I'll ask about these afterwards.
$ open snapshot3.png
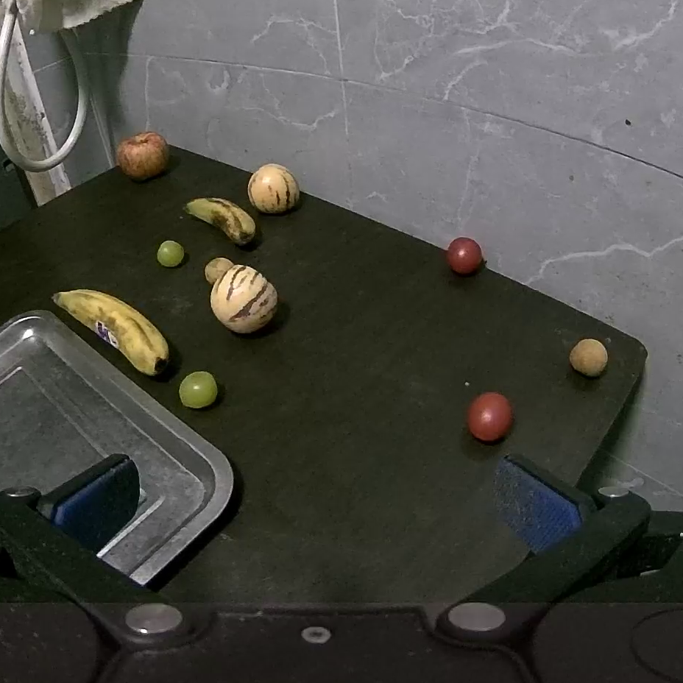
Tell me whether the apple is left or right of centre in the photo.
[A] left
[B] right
A
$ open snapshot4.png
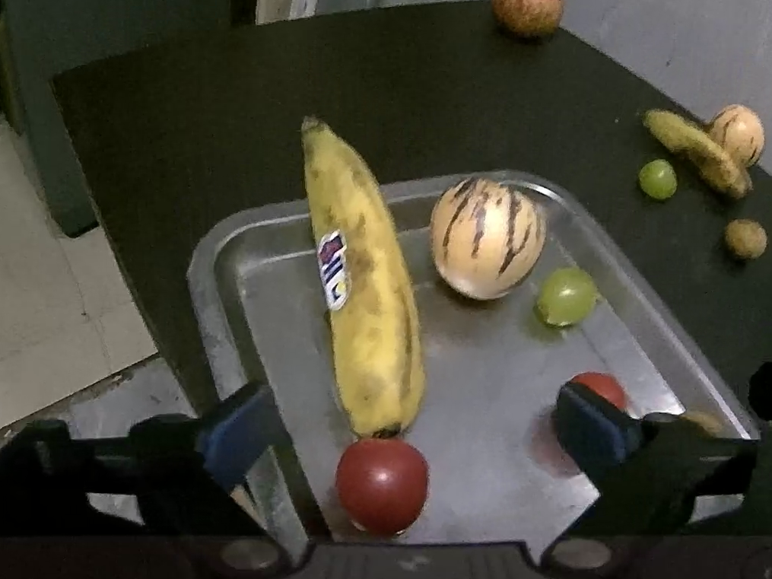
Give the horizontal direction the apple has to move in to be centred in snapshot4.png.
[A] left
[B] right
A
